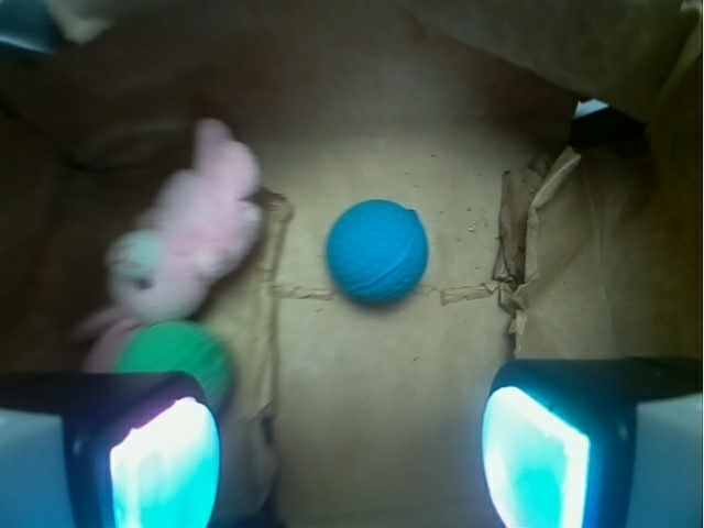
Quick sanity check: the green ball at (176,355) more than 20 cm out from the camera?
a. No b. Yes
a
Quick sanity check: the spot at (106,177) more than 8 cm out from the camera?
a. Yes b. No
a
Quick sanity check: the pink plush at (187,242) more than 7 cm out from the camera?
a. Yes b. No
a
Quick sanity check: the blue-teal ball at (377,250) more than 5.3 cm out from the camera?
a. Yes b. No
a
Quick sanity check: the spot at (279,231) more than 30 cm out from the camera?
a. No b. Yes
a
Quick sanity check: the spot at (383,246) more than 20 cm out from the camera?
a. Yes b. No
b
